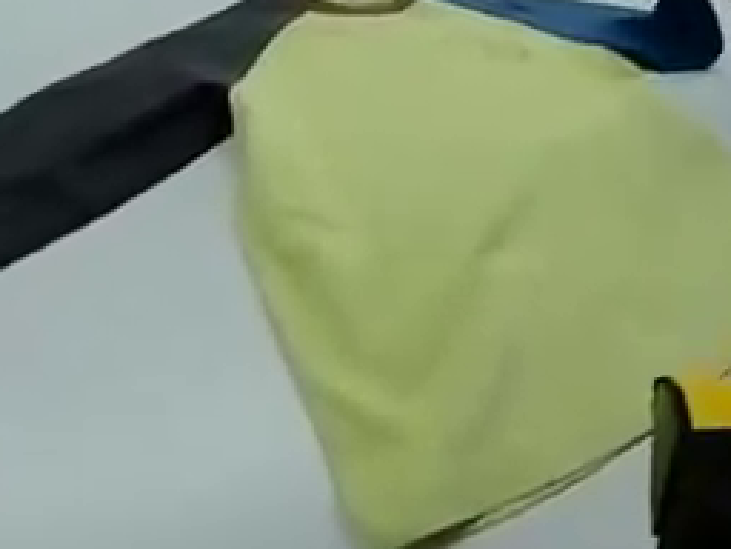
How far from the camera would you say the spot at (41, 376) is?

Approximately 22.8 cm.

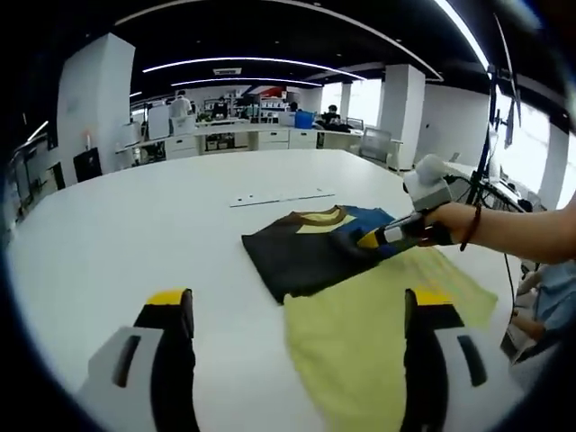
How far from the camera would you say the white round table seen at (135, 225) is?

Approximately 34.5 cm.

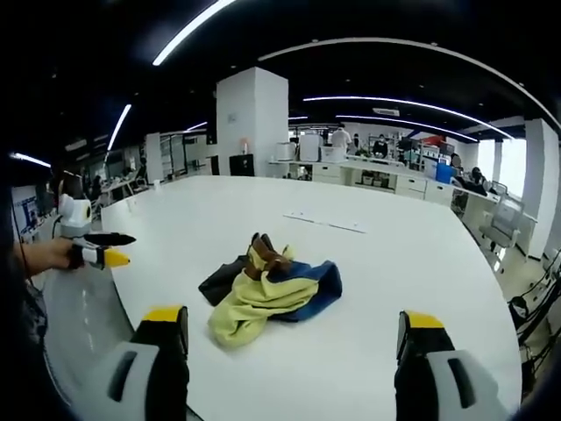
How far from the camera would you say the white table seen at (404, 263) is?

Approximately 37.5 cm.

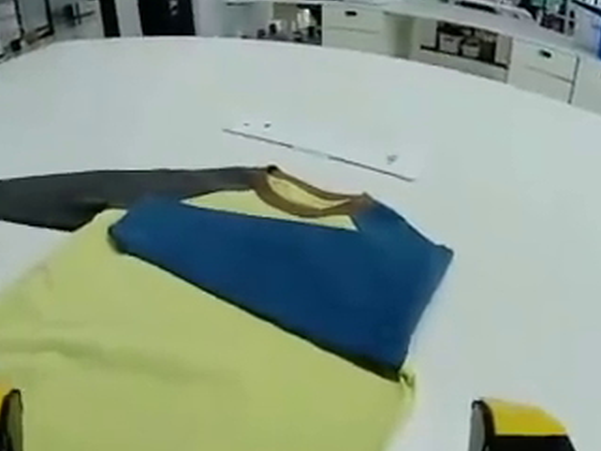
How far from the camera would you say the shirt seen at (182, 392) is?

Approximately 24.1 cm.

